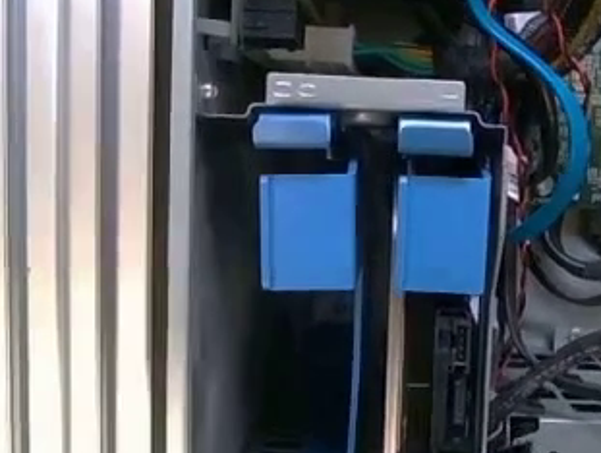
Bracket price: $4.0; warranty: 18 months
Prompt: Distance, the point seen at column 453, row 376 to pixel column 236, row 283? Answer in inches. No need to be exact. Say it as you would aloud.
Response: three inches

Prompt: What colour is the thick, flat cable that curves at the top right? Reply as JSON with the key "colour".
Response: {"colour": "blue"}

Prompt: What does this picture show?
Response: It shows the inside of a computer case, with a drive bay holding plastic brackets and with cables running down the right side.

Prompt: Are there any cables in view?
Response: Yes, several.

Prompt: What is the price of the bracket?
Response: $4.0

